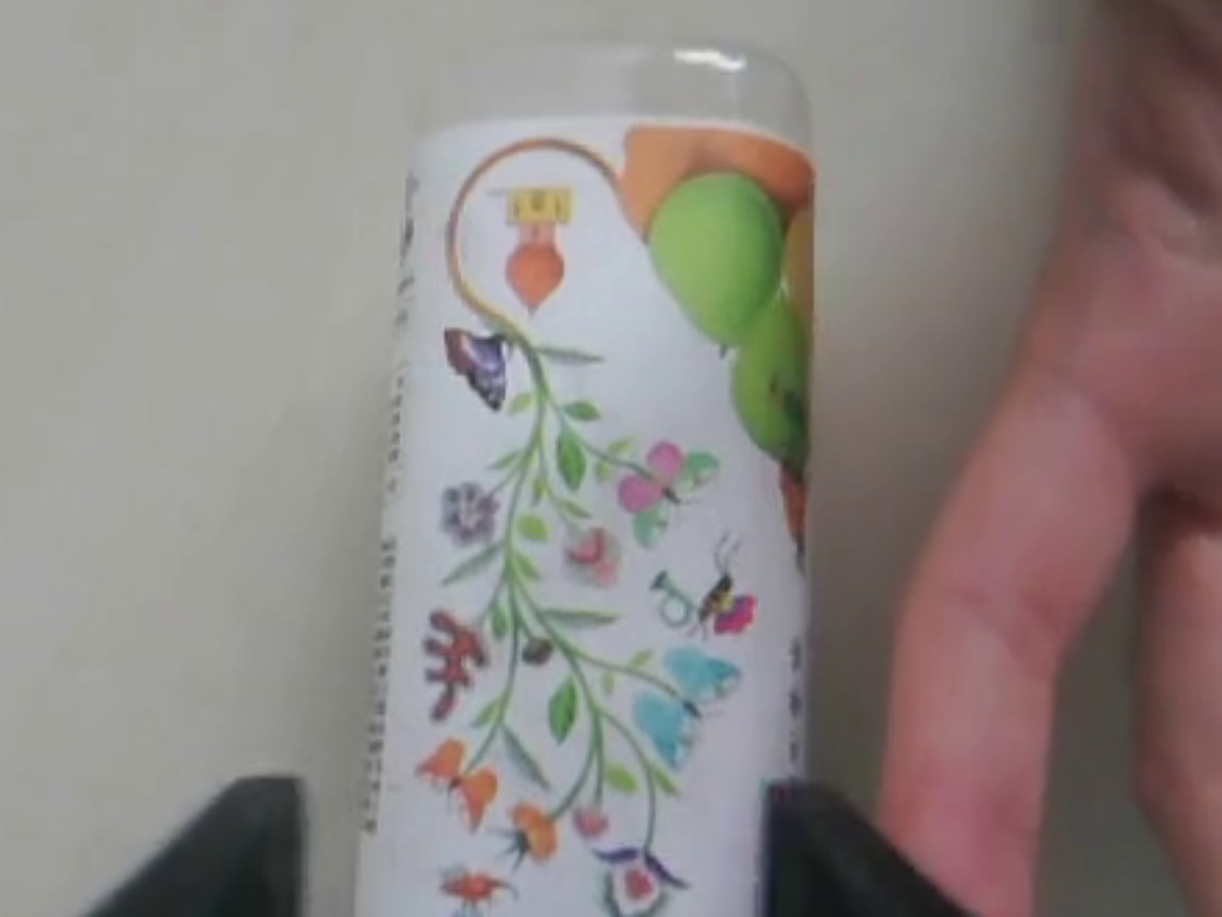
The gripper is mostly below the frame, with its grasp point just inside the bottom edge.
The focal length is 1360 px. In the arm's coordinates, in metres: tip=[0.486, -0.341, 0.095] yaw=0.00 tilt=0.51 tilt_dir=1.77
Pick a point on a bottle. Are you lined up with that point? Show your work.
Bottle: at (579, 551)
Where the gripper would land: (593, 824)
Error right in the picture ≈ -0.001 m
Error up in the picture ≈ 0.036 m
Picture right, in the arm's axes = (cos(yaw), sin(yaw)) = (cos(0.00), sin(0.00)) = (1.000, 0.000)
Picture up, in the arm's axes = (-sin(yaw), cos(yaw)) = (0.000, 1.000)
Move = error right × picture right + error up × picture up = -0.001 × (1.000, 0.000) + 0.036 × (0.000, 1.000) = (-0.001, 0.036) m
Goal = tip + move = (0.486, -0.341) + (-0.001, 0.036) = (0.485, -0.305) m
Length of the move = √((-0.001)² + 0.036²) = 0.036 m
Lined up (within 0.02 m)? 0.036 ≥ 0.02, so no
